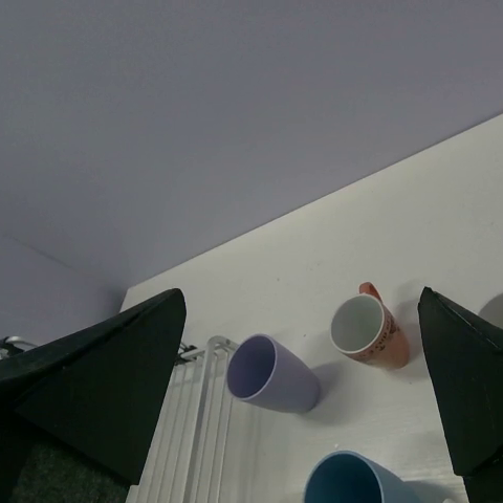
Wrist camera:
The real width of the salmon-pink mug is roughly 6.8 cm.
Between the blue cup near x=346, y=477 and the salmon-pink mug, the nearer to the camera turns out to be the blue cup.
